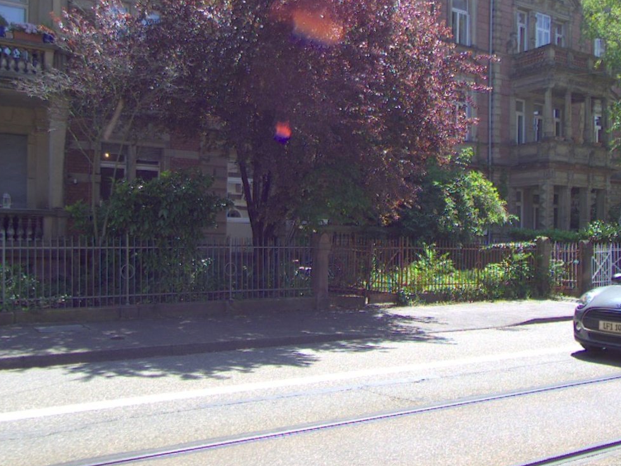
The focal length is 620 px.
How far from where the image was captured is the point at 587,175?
26.4 m

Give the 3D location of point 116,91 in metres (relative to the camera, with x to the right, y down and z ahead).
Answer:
(-3.54, -2.48, 11.05)

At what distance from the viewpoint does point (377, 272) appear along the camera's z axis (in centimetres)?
1444

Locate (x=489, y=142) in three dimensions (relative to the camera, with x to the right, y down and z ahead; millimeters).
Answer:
(6981, -3455, 25509)

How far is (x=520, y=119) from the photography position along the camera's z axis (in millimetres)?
26941

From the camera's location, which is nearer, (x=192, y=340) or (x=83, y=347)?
(x=83, y=347)

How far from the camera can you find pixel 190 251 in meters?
11.6

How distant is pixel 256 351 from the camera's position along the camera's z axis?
877 centimetres

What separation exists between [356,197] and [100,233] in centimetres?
495

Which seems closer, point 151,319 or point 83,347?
point 83,347

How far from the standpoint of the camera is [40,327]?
9559 millimetres

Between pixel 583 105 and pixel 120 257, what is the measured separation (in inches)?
854

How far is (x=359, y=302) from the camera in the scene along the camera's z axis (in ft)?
45.6

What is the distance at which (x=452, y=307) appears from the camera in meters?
14.0

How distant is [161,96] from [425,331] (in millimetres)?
6316

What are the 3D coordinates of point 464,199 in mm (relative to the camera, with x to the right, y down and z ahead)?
(4407, -926, 18549)

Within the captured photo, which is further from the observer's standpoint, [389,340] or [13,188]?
[13,188]

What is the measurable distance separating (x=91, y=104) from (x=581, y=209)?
21341mm

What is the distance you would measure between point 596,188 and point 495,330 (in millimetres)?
18044

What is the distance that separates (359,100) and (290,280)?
379 centimetres

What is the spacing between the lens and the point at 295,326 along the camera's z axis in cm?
1065

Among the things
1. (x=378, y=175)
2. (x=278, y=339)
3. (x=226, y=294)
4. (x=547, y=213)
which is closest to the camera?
(x=278, y=339)

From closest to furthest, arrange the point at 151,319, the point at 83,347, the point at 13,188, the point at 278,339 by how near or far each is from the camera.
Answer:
the point at 83,347, the point at 278,339, the point at 151,319, the point at 13,188
